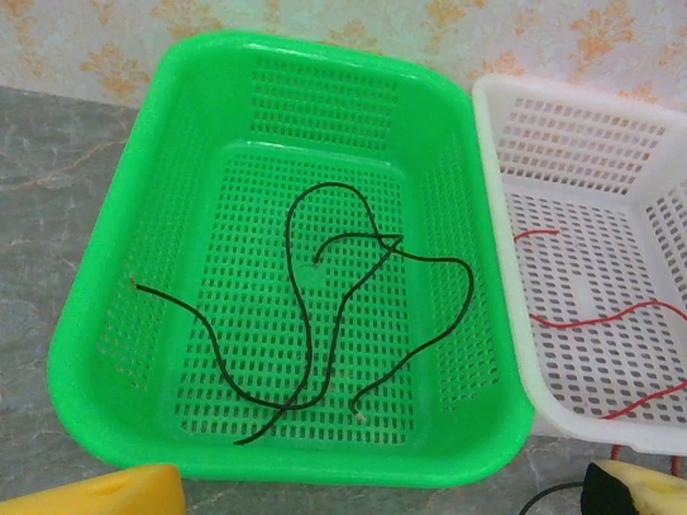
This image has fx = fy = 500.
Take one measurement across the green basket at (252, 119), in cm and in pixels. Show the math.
Actual size: about 25.5 cm
Edges: (87, 250), (497, 267)
Size in pixels = sqrt((497 - 87)^2 + (267 - 250)^2) = 410 px
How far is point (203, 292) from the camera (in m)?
0.387
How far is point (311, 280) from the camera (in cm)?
41.3
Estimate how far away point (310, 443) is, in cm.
34.0
